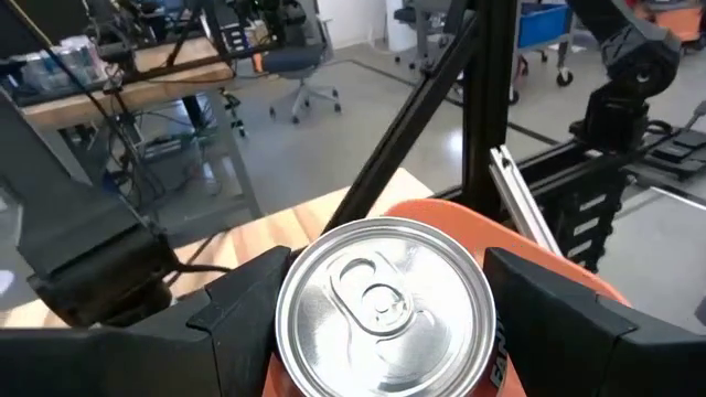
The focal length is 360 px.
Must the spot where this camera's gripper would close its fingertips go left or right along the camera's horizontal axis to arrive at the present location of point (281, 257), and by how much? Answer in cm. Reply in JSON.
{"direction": "left", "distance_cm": 3.1}

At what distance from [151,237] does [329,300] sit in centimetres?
23.4

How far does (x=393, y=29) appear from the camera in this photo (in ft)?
12.23

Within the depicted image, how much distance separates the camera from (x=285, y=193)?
2010 mm

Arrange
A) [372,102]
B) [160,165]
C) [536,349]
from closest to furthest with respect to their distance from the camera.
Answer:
1. [536,349]
2. [160,165]
3. [372,102]

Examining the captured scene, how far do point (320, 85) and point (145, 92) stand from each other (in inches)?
96.63

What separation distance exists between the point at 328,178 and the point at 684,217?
1.61m

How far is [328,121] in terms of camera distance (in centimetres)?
279.4

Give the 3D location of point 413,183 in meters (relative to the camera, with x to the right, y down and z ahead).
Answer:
(0.079, -0.026, 0.501)

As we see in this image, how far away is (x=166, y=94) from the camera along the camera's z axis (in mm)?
1308

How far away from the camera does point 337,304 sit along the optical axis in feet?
0.30

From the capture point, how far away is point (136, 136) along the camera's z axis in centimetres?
247.9

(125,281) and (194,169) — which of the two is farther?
(194,169)

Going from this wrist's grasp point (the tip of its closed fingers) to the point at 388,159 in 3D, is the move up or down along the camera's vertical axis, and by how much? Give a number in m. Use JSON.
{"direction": "up", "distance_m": 0.055}

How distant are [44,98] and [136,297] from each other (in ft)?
4.83

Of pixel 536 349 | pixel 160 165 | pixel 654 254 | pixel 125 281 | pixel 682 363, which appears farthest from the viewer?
pixel 160 165

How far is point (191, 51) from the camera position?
4.743 ft

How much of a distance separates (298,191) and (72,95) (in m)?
1.07

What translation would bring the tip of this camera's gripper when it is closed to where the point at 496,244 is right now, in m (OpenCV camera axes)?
(0.085, 0.010, 0.133)

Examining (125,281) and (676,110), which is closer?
(125,281)

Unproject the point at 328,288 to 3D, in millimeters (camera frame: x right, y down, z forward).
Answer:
(-7, 22, 93)

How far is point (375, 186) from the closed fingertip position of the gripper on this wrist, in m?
0.20

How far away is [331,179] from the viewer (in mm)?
2070

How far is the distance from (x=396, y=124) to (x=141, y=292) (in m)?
0.25

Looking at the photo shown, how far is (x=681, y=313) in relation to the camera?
1.05m

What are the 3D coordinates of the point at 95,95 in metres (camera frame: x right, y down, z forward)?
(-0.953, -0.389, 1.292)
